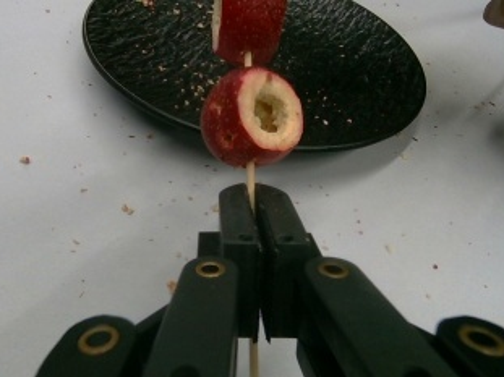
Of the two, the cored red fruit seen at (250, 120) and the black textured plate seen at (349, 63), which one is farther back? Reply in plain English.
The black textured plate, by depth.

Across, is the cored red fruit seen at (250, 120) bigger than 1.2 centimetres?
yes

